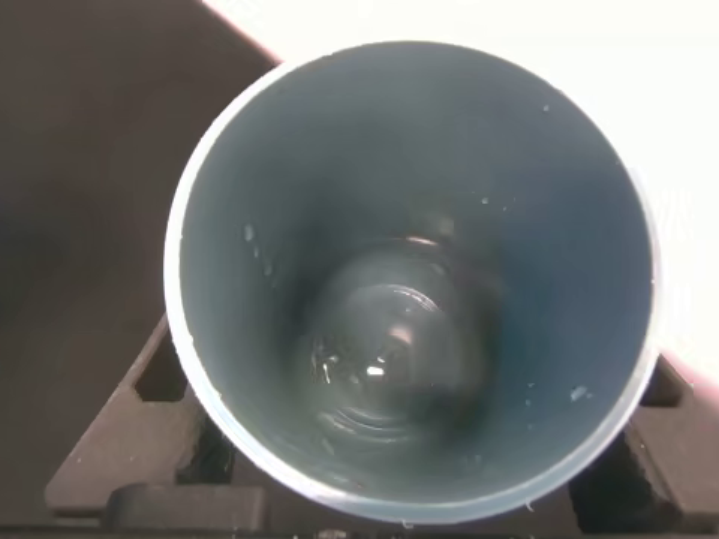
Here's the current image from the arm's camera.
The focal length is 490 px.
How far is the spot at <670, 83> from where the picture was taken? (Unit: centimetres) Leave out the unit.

37

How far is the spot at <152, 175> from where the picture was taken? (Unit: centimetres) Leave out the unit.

30

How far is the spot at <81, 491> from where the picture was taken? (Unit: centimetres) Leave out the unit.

7

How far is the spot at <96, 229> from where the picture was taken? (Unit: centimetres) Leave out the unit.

27

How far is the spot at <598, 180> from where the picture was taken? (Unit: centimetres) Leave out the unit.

8

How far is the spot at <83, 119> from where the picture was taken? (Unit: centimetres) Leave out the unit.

29

